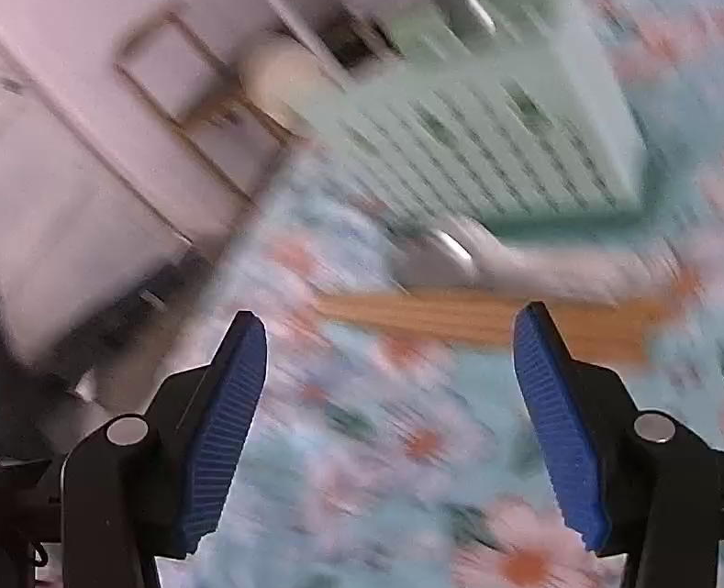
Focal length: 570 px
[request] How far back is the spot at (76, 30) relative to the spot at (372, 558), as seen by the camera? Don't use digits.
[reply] one hundred thirty-two centimetres
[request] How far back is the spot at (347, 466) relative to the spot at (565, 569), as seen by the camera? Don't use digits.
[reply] eleven centimetres
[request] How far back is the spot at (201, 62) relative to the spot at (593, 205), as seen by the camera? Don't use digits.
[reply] one hundred fifty-five centimetres
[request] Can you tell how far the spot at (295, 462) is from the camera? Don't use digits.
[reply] thirty-four centimetres
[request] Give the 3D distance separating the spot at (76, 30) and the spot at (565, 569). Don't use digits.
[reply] one hundred ninety-nine centimetres
